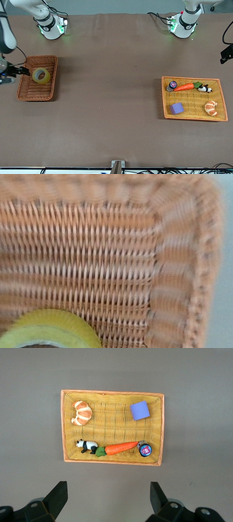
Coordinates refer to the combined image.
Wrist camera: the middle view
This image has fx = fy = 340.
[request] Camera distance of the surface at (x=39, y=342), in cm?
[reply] 28.1 cm
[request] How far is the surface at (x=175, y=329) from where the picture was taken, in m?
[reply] 0.287 m
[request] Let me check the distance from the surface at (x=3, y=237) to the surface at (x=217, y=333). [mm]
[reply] 226 mm
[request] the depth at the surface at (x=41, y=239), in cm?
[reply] 31.3 cm
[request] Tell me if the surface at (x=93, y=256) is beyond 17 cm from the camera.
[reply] yes
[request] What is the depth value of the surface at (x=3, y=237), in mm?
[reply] 312 mm
